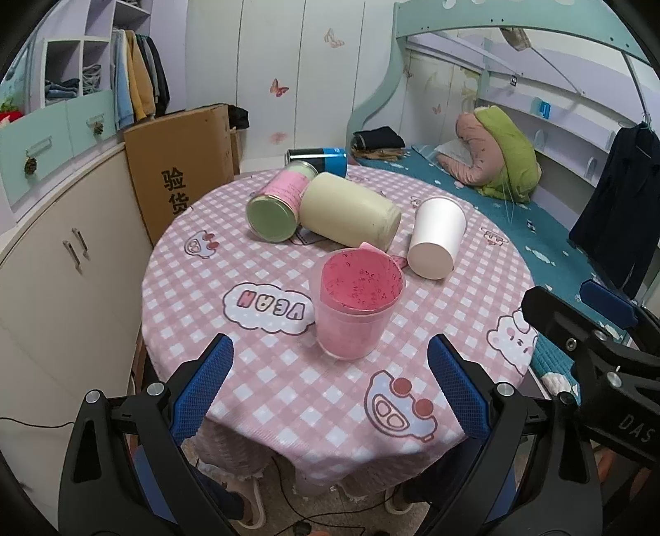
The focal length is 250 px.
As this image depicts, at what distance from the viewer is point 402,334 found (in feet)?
0.72

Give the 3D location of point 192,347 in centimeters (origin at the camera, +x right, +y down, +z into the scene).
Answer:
(-12.1, 7.2, 19.1)

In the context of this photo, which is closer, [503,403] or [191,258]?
[503,403]

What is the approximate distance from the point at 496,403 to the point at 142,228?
52.47 inches

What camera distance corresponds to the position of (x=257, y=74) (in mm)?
1215

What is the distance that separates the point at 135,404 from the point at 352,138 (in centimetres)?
183.8

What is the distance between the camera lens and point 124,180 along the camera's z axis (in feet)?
2.51

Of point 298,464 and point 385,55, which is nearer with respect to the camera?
point 298,464

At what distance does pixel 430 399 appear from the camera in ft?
0.55

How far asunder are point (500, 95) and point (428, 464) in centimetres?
232.3

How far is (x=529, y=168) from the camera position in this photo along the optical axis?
3.662 ft

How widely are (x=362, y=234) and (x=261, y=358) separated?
0.536ft

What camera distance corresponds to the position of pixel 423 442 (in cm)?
14.0

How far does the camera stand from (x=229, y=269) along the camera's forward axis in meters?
0.27

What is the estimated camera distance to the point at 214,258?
0.29m

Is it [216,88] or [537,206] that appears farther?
[537,206]

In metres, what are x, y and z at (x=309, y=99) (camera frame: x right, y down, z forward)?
(-0.141, -1.097, 1.418)
